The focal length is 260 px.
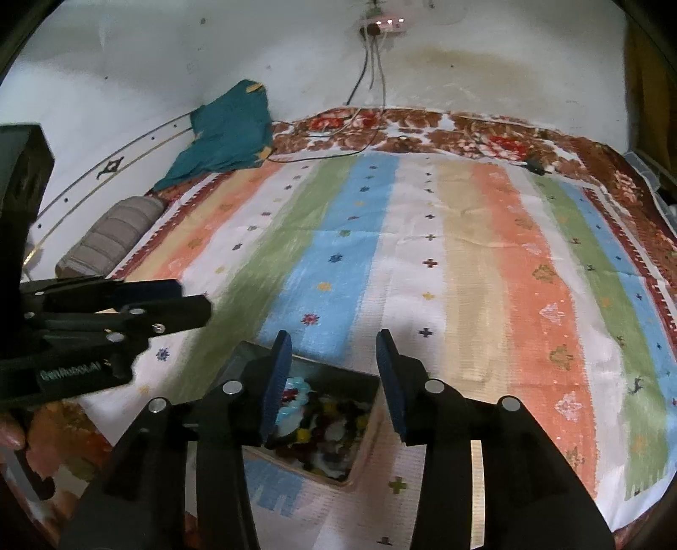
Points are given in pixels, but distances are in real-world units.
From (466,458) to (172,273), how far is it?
52.2cm

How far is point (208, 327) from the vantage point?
32.5 centimetres

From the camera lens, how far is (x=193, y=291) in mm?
384

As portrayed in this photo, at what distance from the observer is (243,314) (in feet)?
1.104

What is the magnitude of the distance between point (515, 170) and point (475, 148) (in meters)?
0.161

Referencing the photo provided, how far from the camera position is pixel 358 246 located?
16.31 inches

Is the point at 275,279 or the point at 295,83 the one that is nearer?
the point at 275,279

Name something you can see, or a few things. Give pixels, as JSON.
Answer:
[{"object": "grey striped bolster", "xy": [112, 237]}]

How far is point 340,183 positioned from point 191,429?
1.950 feet

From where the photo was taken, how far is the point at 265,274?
15.42 inches

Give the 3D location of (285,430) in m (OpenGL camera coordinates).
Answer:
(-0.050, -0.145, -0.212)

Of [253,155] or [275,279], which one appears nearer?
[275,279]

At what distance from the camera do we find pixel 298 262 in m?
0.407

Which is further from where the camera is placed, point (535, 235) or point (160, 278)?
point (160, 278)

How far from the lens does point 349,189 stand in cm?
56.5

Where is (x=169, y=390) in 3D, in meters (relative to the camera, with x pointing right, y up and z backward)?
(-0.212, -0.143, -0.254)

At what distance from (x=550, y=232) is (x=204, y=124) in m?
1.350

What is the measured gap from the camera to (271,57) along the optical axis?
2.655 ft
